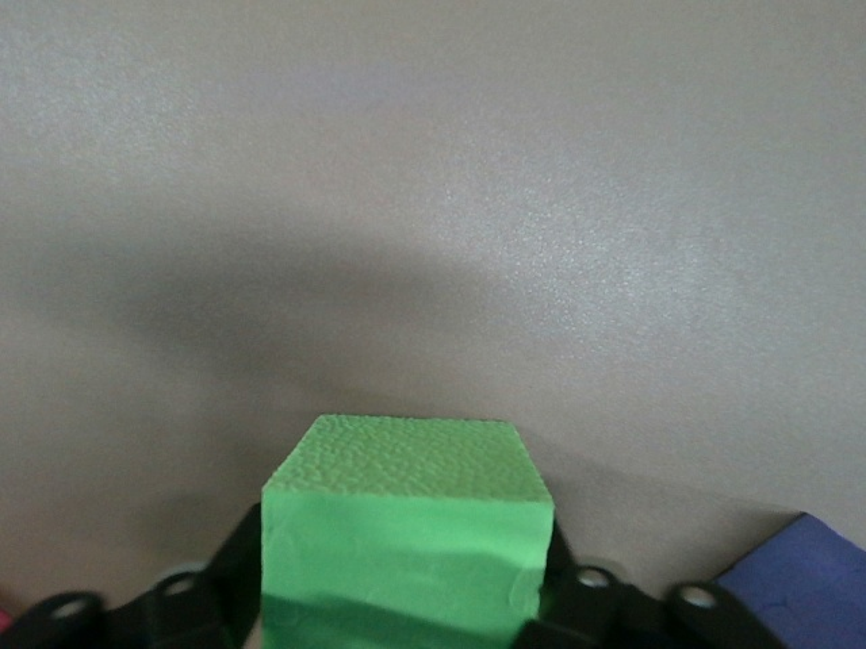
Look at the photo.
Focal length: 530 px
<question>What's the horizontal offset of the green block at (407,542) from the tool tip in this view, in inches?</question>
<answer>right 0.2</answer>
